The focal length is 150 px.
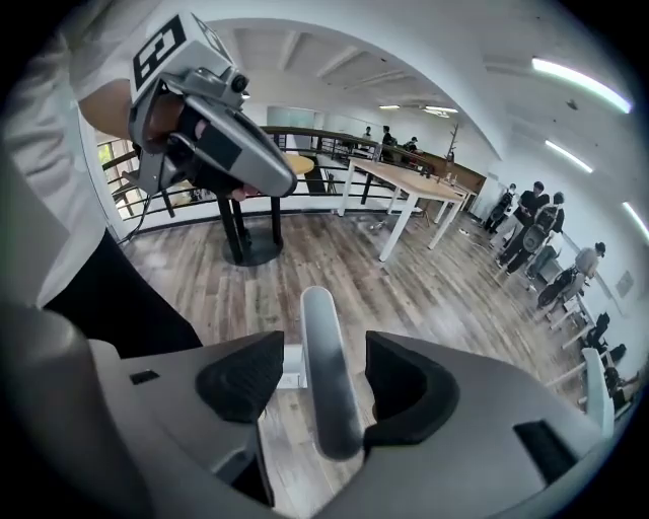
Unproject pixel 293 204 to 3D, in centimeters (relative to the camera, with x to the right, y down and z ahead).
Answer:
(-37.7, -69.0, 192.2)

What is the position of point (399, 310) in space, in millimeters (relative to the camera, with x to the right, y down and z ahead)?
(576, 404, 1054)

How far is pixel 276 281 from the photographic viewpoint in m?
1.116

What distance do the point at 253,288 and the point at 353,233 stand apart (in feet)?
3.973

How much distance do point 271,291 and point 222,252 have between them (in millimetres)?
624

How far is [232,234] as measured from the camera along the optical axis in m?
0.996

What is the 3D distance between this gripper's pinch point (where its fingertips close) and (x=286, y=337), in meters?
0.861

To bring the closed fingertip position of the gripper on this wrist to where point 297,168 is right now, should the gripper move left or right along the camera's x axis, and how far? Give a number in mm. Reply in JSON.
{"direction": "left", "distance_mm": 125}

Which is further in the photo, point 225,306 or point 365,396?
point 225,306

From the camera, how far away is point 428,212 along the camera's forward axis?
2.851 metres

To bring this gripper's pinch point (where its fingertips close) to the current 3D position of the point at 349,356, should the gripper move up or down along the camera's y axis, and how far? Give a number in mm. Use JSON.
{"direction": "down", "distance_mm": 518}

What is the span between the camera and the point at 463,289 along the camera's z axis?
1.294m

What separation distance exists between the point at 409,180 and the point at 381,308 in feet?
3.423

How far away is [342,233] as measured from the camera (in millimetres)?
1708

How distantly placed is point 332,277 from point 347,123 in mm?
7144

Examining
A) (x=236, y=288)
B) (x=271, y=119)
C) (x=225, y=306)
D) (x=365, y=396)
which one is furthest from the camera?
(x=271, y=119)

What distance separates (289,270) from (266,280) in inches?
7.94

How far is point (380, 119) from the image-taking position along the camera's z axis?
4783mm

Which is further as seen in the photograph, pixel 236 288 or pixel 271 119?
pixel 271 119

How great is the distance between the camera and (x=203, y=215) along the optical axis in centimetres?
155.9

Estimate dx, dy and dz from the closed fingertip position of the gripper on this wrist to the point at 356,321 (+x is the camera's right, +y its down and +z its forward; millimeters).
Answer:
(231, 375, 853)

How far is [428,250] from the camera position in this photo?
171.8 cm

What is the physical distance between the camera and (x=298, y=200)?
6.589ft

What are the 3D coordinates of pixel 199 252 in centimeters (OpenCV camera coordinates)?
(-114.9, -4.0, 121.0)

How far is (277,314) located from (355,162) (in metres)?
1.635

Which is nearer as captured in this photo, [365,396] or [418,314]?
[365,396]

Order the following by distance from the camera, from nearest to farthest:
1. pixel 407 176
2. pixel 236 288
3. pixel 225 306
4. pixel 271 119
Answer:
1. pixel 225 306
2. pixel 236 288
3. pixel 407 176
4. pixel 271 119
